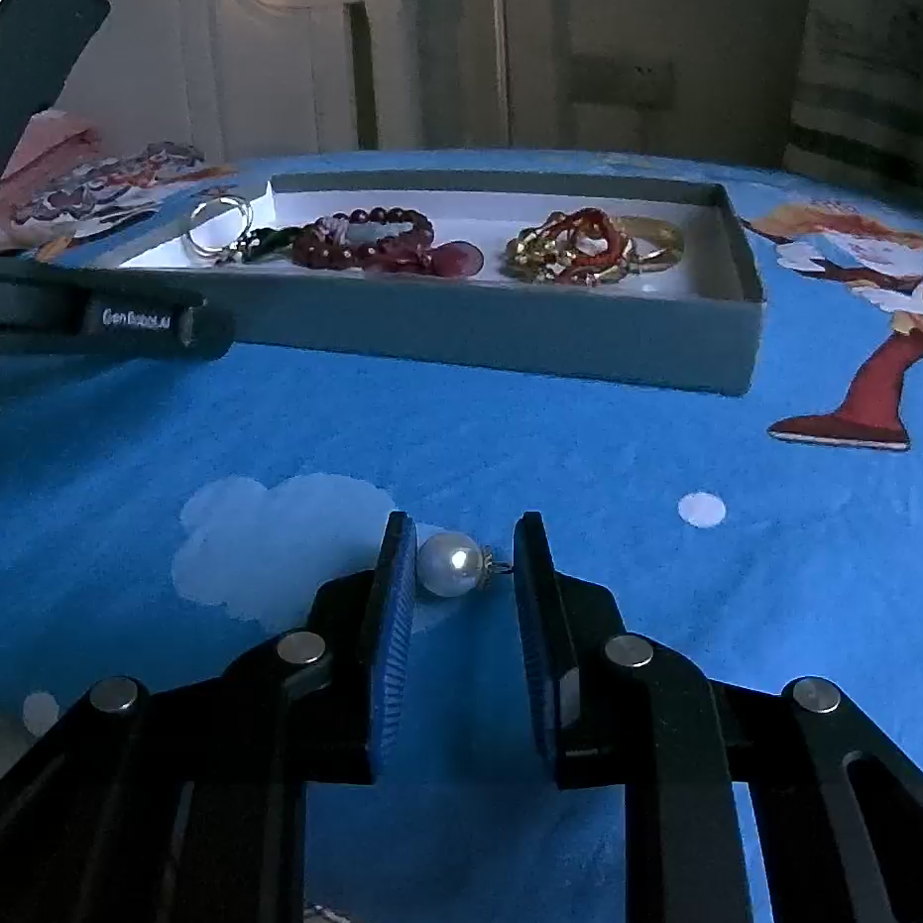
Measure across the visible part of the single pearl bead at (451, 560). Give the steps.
Real span ≈ 1.5 cm
Edge pixels: (451, 531), (451, 598)
Span in the image = 598 - 531 = 67 px
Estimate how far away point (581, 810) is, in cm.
8.5
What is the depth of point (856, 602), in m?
0.115
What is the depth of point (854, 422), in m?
0.173
